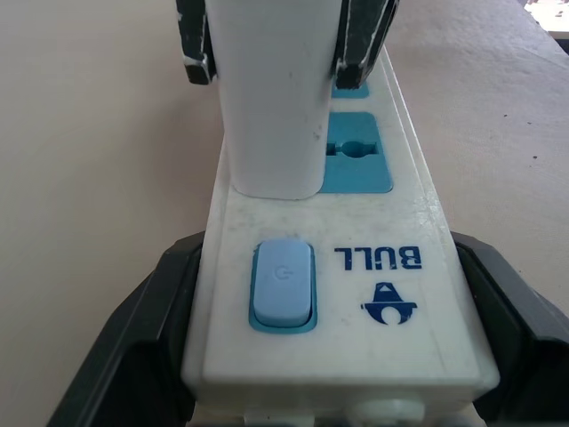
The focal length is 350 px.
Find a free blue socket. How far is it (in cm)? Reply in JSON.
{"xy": [356, 153], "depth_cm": 10.3}
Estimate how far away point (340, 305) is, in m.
0.070
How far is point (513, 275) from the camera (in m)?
0.070
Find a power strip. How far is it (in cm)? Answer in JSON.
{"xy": [337, 294], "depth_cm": 7.1}
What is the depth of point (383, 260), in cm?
7.6
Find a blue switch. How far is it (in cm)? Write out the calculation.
Location: (282, 286)
Edges: (283, 238), (283, 327)
Apparent span = 327 − 238 = 89 px
Real span ≈ 1.9 cm
Distance from the camera = focal length × real span ÷ apparent span = 350 × 1.9 ÷ 89 = 7.5 cm
